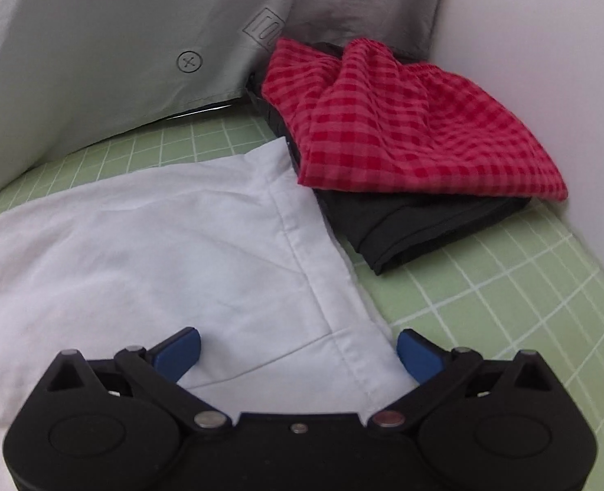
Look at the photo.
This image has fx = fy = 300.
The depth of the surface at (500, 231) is 0.217 meters.
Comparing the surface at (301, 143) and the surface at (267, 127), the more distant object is the surface at (267, 127).
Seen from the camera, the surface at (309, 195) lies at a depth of 0.196 meters.
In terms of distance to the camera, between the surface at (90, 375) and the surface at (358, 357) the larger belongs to the surface at (358, 357).
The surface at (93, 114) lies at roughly 0.288 meters from the camera.
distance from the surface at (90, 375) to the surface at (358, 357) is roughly 0.115 meters
